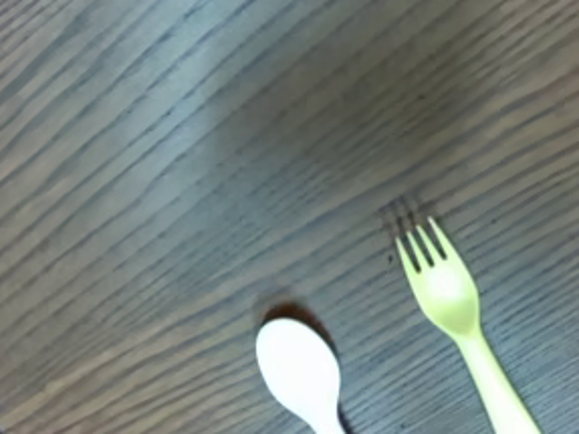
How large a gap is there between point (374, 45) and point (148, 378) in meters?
0.18

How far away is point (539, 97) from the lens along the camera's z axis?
0.26 metres

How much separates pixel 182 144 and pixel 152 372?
0.11 m

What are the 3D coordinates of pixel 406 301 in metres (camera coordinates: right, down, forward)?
(0.052, 0.037, 0.290)

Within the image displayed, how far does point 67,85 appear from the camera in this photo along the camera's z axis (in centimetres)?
26.4

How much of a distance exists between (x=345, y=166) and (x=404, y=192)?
0.03m

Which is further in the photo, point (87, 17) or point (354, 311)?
point (354, 311)

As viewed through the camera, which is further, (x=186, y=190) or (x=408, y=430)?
(x=408, y=430)

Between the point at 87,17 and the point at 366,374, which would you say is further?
the point at 366,374

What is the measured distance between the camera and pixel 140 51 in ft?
0.85

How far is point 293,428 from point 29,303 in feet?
0.44

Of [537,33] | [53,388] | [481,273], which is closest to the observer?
[537,33]

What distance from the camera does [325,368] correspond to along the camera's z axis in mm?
294

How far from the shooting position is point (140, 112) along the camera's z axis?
10.51 inches

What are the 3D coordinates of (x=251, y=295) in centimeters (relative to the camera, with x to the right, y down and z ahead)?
(-1.7, 3.5, 29.1)

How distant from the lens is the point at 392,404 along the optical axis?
30.5 centimetres

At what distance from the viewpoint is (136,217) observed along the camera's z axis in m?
0.28

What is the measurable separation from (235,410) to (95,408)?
6.5cm

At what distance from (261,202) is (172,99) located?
5.6cm

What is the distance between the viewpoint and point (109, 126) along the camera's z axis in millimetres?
269

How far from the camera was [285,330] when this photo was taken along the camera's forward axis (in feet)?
0.95

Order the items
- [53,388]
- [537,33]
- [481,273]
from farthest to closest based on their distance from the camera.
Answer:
[53,388], [481,273], [537,33]

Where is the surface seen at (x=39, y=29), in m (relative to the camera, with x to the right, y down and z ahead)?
(-0.099, -0.074, 0.258)
